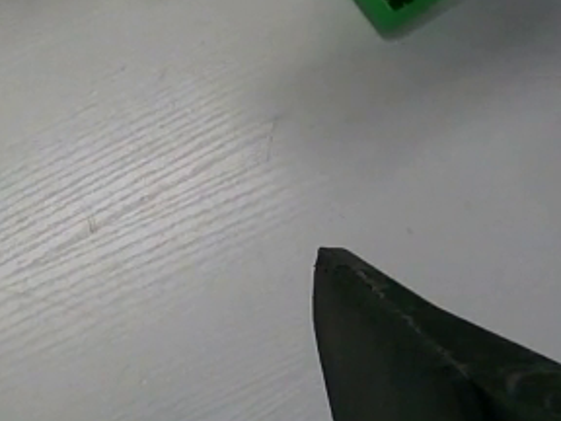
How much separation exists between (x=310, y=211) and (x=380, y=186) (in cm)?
3.5

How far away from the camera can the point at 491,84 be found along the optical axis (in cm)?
38.9

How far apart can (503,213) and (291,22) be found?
133 millimetres

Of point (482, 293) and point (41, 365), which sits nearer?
point (41, 365)

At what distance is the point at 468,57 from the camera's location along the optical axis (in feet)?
1.280

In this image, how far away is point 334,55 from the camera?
1.246 ft

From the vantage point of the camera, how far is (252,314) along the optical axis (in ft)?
1.136

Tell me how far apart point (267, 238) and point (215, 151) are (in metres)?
0.048

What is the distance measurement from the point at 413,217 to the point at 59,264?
0.163m

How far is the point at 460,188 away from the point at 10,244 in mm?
209

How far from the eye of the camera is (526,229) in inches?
14.76

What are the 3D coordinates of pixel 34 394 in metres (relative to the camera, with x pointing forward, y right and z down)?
(0.323, -0.107, 0.081)

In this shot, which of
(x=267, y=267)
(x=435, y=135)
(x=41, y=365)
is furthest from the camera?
(x=435, y=135)

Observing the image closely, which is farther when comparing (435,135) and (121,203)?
(435,135)

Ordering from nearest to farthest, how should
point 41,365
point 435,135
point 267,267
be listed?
point 41,365
point 267,267
point 435,135

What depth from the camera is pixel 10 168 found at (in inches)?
13.49

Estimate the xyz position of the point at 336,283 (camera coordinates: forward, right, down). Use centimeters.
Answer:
(13.4, 0.9, 1.2)

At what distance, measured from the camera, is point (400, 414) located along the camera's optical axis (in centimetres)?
10.5

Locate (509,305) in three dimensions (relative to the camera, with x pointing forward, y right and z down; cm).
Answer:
(36.6, 9.9, 4.1)

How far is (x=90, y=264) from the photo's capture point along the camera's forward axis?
1.113 feet

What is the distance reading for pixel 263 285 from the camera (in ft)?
1.148

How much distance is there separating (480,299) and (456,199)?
46 millimetres
